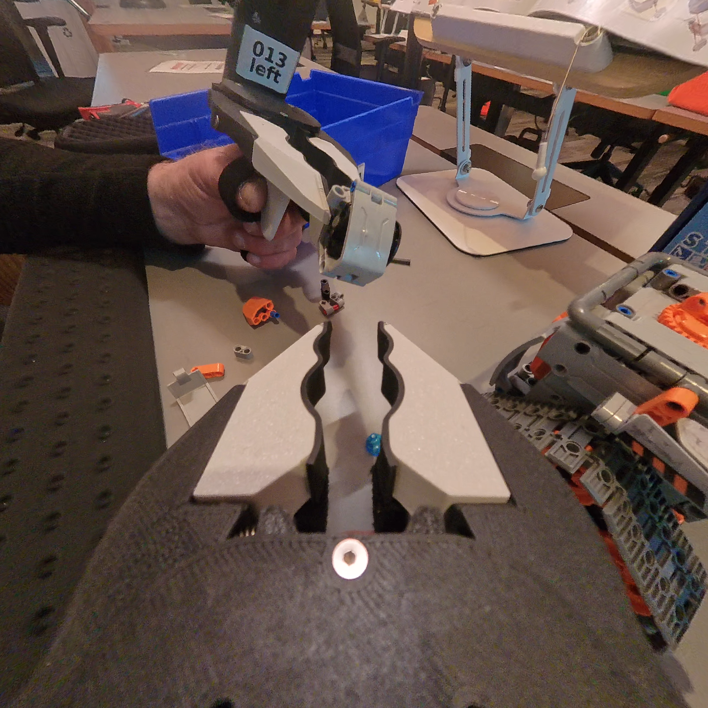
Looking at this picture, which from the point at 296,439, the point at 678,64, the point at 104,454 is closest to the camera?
the point at 296,439

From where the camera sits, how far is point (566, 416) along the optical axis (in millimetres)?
142

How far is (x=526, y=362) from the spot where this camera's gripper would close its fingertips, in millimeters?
147

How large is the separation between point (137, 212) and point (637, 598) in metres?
0.42

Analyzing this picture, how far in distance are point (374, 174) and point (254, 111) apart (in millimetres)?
269

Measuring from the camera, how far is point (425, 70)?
205.2 centimetres

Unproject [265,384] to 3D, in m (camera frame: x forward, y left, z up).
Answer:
(0.093, 0.028, -0.009)

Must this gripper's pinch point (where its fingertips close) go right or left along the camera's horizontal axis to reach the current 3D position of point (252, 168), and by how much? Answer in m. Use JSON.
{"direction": "left", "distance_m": 0.067}

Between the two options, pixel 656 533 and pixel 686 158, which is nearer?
pixel 656 533

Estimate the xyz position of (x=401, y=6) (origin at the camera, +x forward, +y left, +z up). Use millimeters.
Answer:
(387, -61, 453)

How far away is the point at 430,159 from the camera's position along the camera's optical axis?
529 mm

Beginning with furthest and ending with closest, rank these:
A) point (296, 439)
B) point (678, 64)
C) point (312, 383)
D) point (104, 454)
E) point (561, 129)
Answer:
point (561, 129) → point (678, 64) → point (104, 454) → point (312, 383) → point (296, 439)

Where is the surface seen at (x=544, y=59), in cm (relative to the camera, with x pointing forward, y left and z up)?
(25.3, -16.2, 25.0)

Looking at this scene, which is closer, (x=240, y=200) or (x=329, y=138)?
(x=240, y=200)

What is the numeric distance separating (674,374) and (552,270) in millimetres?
275

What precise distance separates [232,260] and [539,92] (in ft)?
6.74

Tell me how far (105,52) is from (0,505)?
2.02 meters

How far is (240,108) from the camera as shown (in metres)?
0.19

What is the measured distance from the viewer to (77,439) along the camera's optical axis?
18.2cm

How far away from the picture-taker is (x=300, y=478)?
0.225 ft

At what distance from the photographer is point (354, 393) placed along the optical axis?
0.23m

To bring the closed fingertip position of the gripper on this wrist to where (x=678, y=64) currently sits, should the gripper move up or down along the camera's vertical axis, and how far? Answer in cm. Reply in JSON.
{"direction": "up", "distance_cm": 18.1}

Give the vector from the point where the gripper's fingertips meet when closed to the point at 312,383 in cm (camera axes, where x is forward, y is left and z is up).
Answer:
(-5.4, 1.4, -2.5)

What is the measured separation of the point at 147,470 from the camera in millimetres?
176

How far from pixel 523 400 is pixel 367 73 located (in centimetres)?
307.2

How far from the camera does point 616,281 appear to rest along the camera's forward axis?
5.44 inches

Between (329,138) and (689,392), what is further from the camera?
(329,138)
